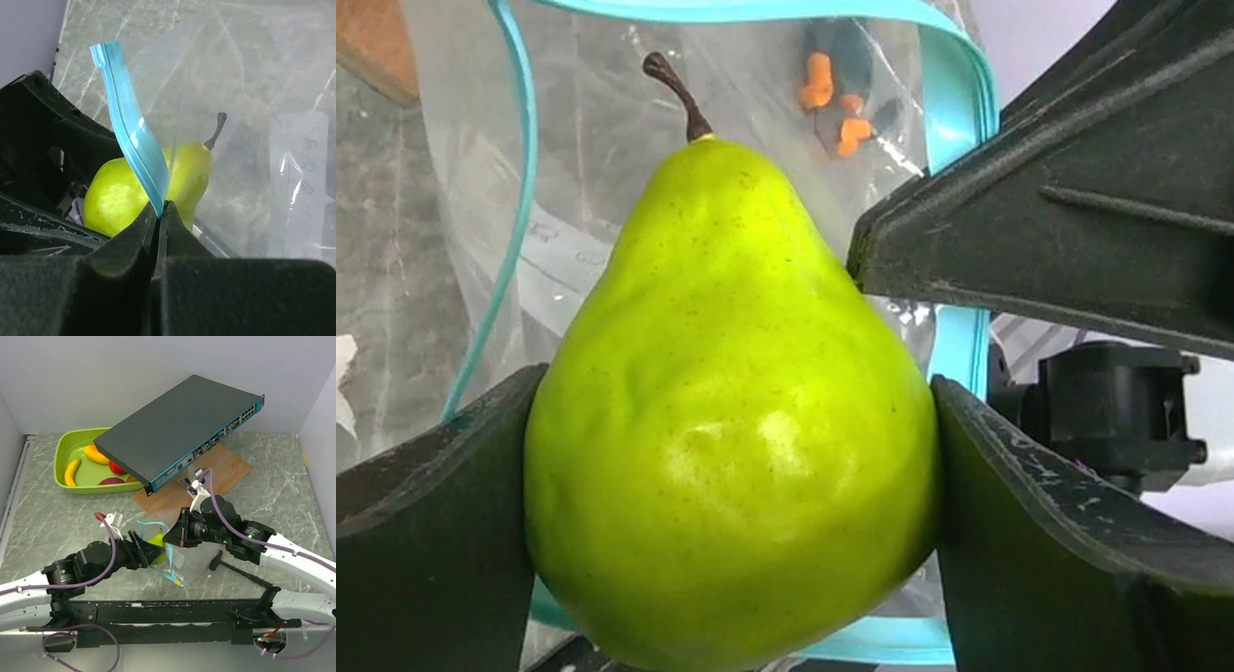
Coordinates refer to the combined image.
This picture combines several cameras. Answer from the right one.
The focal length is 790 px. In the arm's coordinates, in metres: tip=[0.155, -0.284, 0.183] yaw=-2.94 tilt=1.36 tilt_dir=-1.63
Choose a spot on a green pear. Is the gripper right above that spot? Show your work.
Green pear: pixel (731, 440)
Spot straight below the gripper: (363, 465)
Error right in the picture ≈ -0.034 m (measured in the arm's xy plane; from this camera angle, the point appears right of the landing spot)
Error up in the picture ≈ -0.018 m (measured in the arm's xy plane; from this camera angle, the point appears above the landing spot)
Picture right, in the arm's axes = (cos(yaw), sin(yaw)) = (cos(-2.94), sin(-2.94)) = (-0.980, -0.200)
Picture up, in the arm's axes = (-sin(yaw), cos(yaw)) = (0.200, -0.980)
Move = error right · picture right + error up · picture up = -0.034 · (-0.980, -0.200) + (-0.018) · (0.200, -0.980) = (0.030, 0.024) m
New position = tip + move = (0.155, -0.284) + (0.030, 0.024) = (0.185, -0.260) m
Distance to move = √(0.030² + 0.024²) = 0.038 m
Lined up (within 0.02 m)? 0.038 ≥ 0.02, so no
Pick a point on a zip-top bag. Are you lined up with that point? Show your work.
Zip-top bag: pixel (576, 129)
Spot straight below the gripper: (363, 465)
Error right in the picture ≈ 0.058 m
Error up in the picture ≈ 0.150 m
Picture right, in the arm's axes = (cos(yaw), sin(yaw)) = (cos(-2.94), sin(-2.94)) = (-0.980, -0.200)
Picture up, in the arm's axes = (-sin(yaw), cos(yaw)) = (0.200, -0.980)
Move = error right · picture right + error up · picture up = 0.058 · (-0.980, -0.200) + 0.150 · (0.200, -0.980) = (-0.027, -0.159) m
New position = tip + move = (0.155, -0.284) + (-0.027, -0.159) = (0.128, -0.443) m
Distance to move = √((-0.027)² + (-0.159)²) = 0.161 m
Lined up (within 0.02 m)? 0.161 ≥ 0.02, so no
